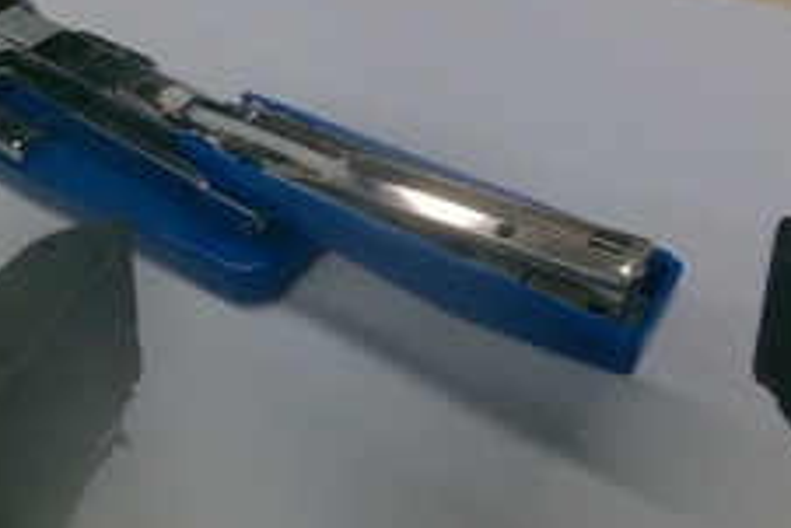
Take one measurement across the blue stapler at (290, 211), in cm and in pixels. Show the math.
Actual size ~ 4.6 cm
Edges: (255, 301), (326, 123)
Size in pixels = sqrt((326 - 255)**2 + (301 - 123)**2) = 192 px
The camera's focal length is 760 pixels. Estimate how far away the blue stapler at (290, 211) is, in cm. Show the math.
Distance = focal length * actual size / size in pixels = 760 * 4.6 / 192 = 18.2 cm
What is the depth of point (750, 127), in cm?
22.8
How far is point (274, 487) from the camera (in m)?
0.15
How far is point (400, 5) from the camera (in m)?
0.29
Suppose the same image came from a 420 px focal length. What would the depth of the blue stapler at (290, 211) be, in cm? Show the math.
Distance = focal length * actual size / size in pixels = 420 * 4.6 / 192 = 10.1 cm
